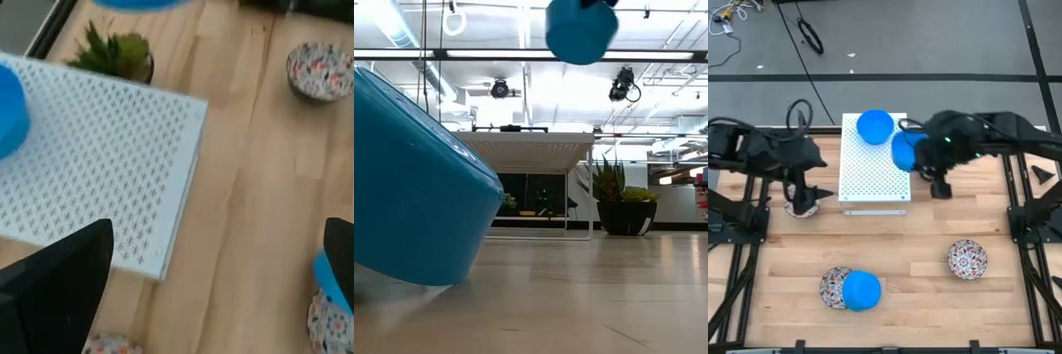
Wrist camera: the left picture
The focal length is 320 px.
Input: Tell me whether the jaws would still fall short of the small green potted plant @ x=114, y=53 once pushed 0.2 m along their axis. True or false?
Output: True
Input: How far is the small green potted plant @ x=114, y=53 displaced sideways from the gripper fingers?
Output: Left: 12.7 cm
